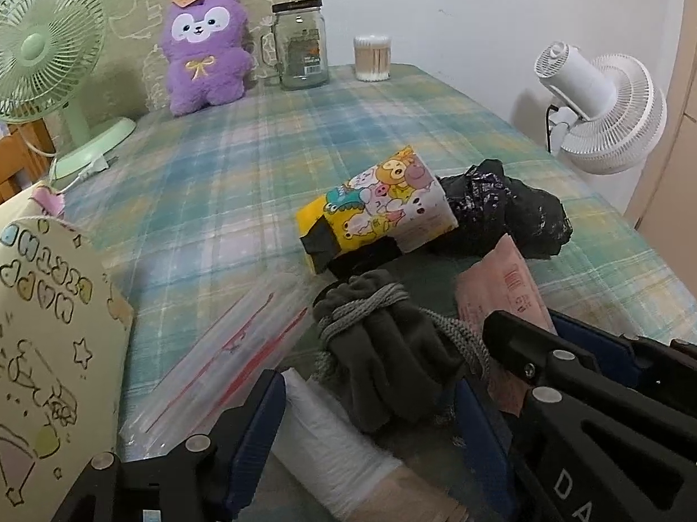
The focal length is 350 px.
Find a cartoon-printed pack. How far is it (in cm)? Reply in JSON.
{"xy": [396, 198], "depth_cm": 15.9}
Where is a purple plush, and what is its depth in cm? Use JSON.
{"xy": [200, 39], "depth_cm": 35.4}
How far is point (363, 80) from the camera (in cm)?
46.1
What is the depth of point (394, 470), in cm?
10.1
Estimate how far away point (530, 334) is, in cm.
10.4
